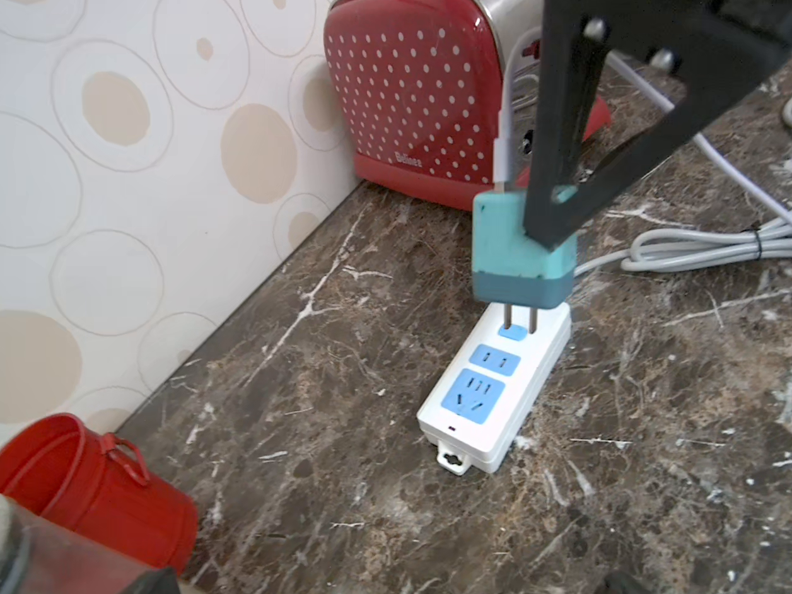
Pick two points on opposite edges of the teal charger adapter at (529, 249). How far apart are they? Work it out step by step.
Real size ≈ 4.3 cm
Edges: (472, 248), (576, 250)
Apparent size = √((576 − 472)² + (250 − 248)²) = 104 px
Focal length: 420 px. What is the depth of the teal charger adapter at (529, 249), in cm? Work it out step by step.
Depth = focal length × real size ÷ apparent size = 420 × 4.3 ÷ 104 = 17.4 cm
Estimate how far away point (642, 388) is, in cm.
28.5
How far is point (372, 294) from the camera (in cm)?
44.1
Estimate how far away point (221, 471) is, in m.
0.366
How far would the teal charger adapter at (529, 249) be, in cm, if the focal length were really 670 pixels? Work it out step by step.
Depth = focal length × real size ÷ apparent size = 670 × 4.3 ÷ 104 = 27.7 cm
